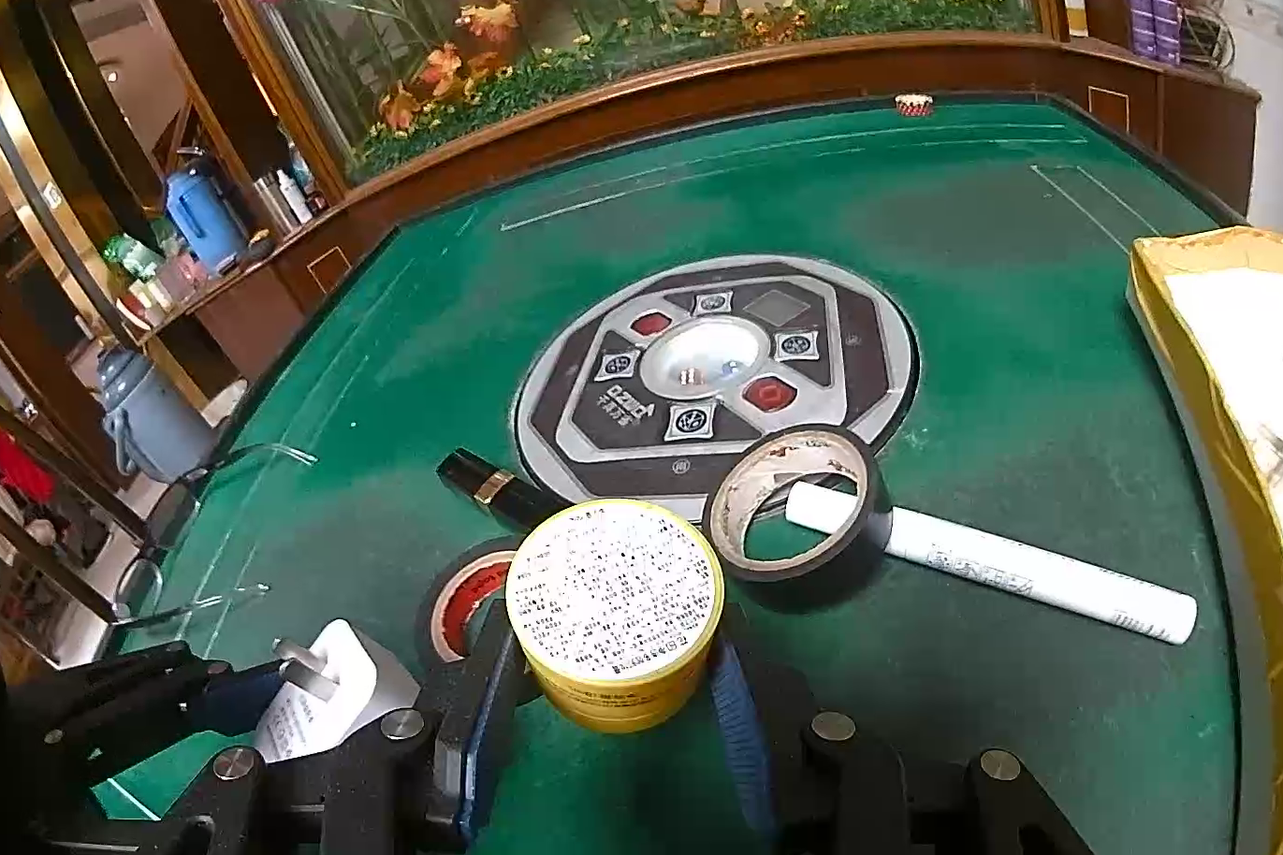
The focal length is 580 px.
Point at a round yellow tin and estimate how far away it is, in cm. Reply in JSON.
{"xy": [617, 609], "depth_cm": 9.3}
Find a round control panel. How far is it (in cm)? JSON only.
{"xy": [715, 375], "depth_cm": 24.7}
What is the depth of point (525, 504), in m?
0.21
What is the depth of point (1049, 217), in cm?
25.0
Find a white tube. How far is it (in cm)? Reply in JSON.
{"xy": [1033, 576], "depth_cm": 13.1}
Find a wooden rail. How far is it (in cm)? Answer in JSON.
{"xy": [715, 76], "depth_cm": 92.2}
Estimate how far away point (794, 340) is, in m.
0.24
